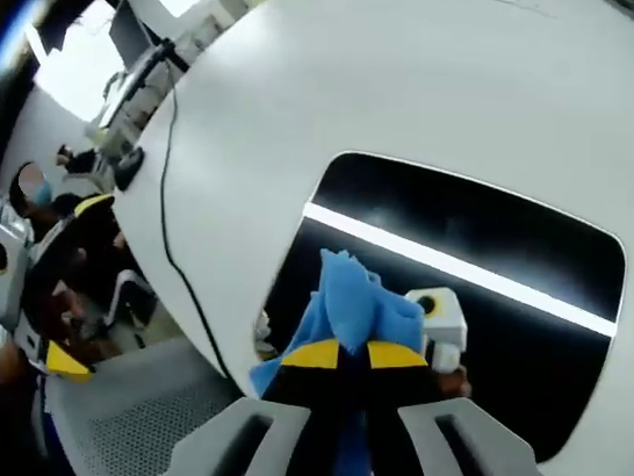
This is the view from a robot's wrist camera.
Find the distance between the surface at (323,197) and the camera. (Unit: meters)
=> 0.166 m
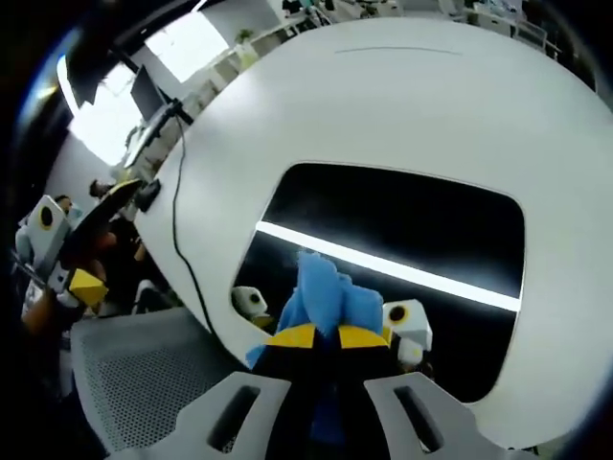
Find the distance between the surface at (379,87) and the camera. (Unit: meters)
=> 0.218 m
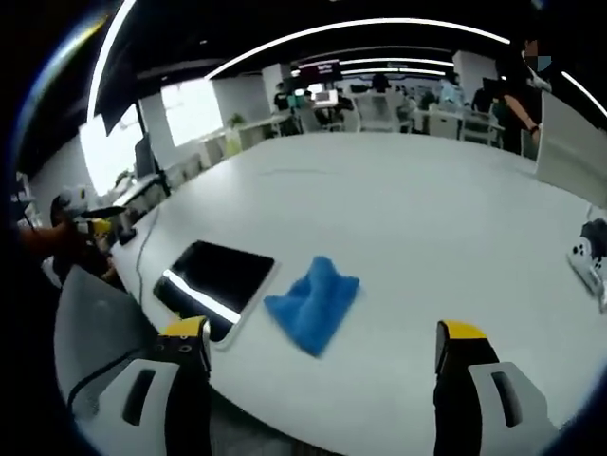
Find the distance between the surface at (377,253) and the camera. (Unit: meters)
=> 0.284 m
